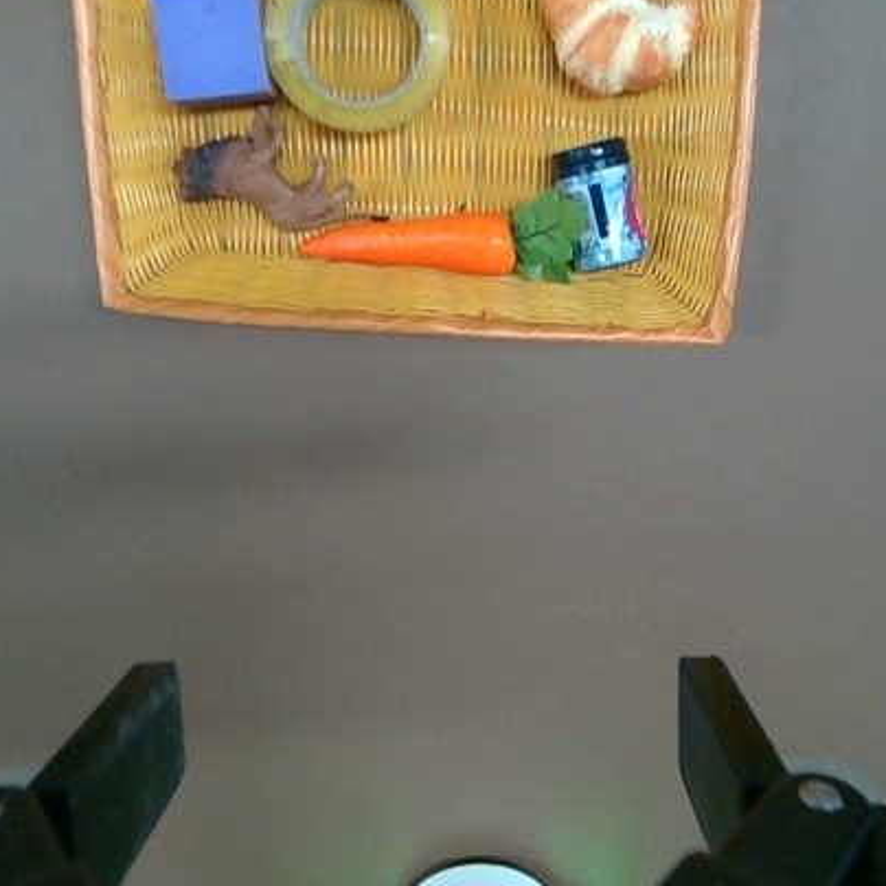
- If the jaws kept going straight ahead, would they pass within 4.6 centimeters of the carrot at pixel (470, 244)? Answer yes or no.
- no
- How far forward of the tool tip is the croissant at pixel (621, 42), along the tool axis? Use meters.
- 0.372 meters
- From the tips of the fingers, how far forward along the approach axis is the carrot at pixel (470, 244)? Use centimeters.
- 40.0 centimeters
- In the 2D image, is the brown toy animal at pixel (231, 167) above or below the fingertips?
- above
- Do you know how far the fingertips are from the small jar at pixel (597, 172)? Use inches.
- 16.4 inches
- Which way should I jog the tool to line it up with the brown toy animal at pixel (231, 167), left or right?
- left
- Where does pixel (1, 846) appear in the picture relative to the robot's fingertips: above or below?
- below
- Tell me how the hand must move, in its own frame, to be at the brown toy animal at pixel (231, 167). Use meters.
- left 0.147 meters; up 0.139 meters; forward 0.393 meters
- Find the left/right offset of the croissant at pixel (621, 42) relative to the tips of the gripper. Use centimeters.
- right 9.5 centimeters
